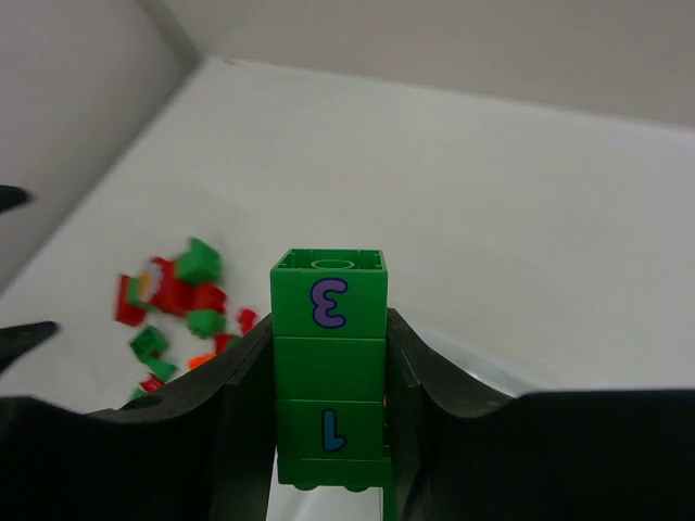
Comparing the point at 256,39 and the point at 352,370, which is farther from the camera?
the point at 256,39

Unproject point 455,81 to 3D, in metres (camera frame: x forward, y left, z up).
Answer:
(0.535, -0.133, 0.228)

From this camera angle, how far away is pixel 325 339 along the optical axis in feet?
0.382

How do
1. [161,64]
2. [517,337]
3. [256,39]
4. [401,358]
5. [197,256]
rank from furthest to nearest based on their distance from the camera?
[161,64]
[256,39]
[197,256]
[517,337]
[401,358]

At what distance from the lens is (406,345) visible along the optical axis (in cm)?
10.5

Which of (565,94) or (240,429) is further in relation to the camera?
(565,94)

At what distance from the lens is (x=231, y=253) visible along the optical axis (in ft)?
1.760

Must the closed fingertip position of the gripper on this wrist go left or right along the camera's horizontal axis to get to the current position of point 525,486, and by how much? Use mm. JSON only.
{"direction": "right", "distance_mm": 20}

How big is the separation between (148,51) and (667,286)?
0.858 meters

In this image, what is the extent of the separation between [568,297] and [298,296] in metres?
0.348

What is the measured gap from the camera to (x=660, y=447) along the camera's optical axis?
31 mm

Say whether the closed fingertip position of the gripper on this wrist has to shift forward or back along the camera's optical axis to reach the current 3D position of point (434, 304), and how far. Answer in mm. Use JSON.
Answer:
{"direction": "forward", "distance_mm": 275}

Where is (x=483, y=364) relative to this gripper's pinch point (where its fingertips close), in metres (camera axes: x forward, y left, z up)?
(0.207, -0.117, -0.065)

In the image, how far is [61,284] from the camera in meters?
0.601

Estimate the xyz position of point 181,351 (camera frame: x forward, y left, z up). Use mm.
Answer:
(486, 191, -100)

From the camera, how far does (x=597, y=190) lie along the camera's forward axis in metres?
0.431

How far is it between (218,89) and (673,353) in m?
0.713

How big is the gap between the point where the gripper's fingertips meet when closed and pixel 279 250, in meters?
0.376

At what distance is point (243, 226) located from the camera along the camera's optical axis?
552 millimetres

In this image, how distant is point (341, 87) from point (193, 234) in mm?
300

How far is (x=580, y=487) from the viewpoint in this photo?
30 millimetres

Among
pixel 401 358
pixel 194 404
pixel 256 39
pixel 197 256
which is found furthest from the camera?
pixel 256 39

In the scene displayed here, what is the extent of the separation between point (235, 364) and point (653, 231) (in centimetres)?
43.3

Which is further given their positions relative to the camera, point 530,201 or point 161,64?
point 161,64

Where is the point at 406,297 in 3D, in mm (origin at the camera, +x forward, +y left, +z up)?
(437, -58, -35)

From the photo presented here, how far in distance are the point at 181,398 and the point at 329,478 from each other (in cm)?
6.4

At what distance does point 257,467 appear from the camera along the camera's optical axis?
96 mm
